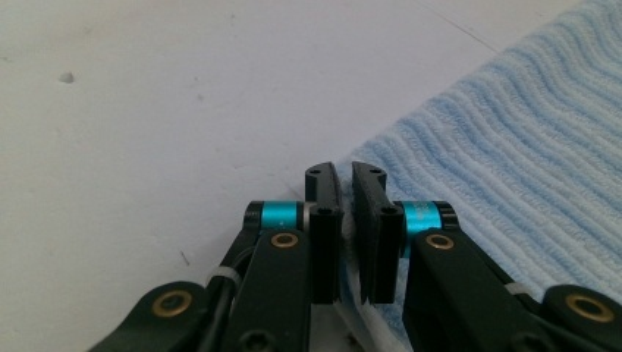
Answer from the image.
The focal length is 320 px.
Input: Which is farther away in this picture, pixel 345,173 or pixel 388,94?
Output: Farther: pixel 388,94
Input: What's the distance from my viewpoint to pixel 173,52?
Output: Roughly 15.4 cm.
Input: Estimate depth: pixel 94,87.
Output: Looks like 13.8 cm.
Input: what is distance of pixel 159,52 to the camera
Output: Estimated at 15.3 cm.
Input: Would you say pixel 216,66 or pixel 432,157 is farther from the camera?
Output: The more distant is pixel 216,66.
